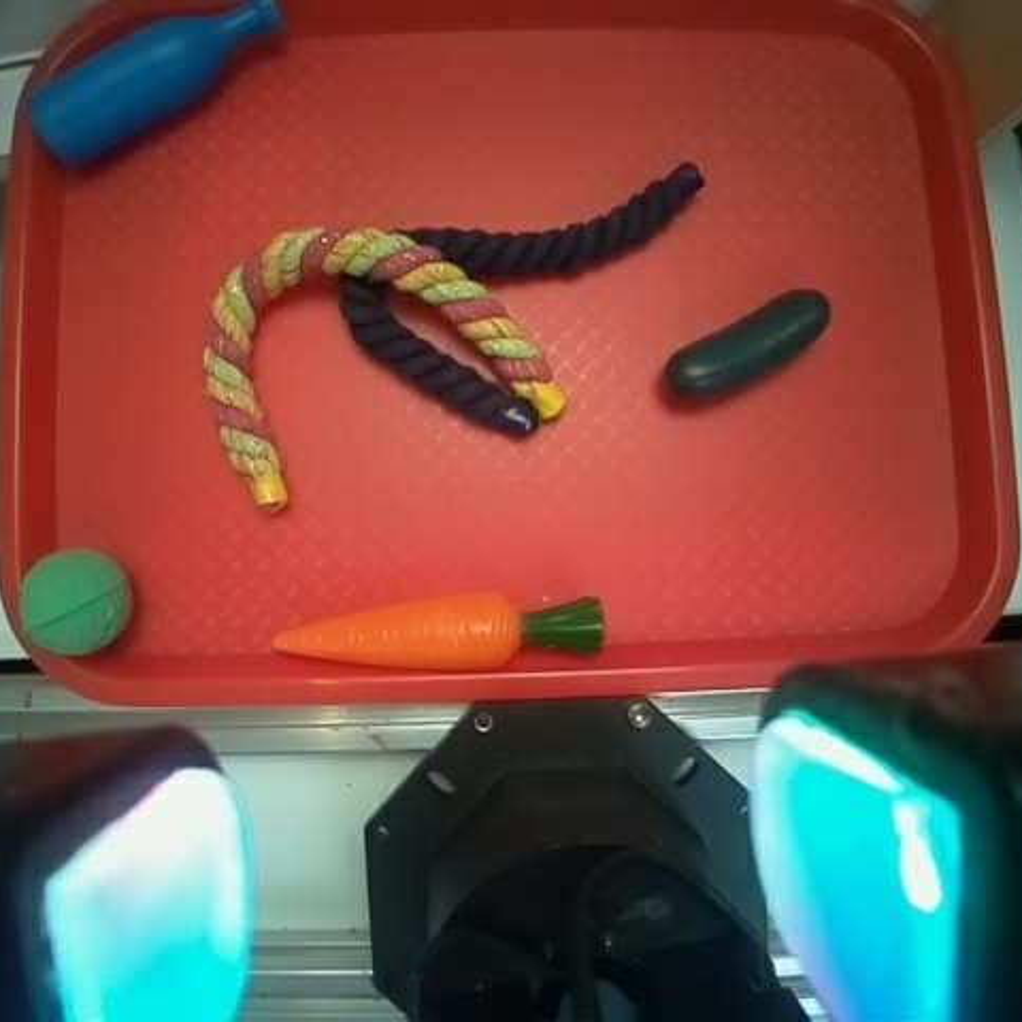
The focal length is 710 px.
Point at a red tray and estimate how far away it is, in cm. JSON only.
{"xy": [1001, 426], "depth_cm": 27.5}
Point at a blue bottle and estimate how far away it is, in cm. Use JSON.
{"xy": [141, 81], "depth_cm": 26.6}
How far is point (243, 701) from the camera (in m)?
0.26
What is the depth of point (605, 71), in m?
0.29
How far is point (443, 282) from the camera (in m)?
0.26
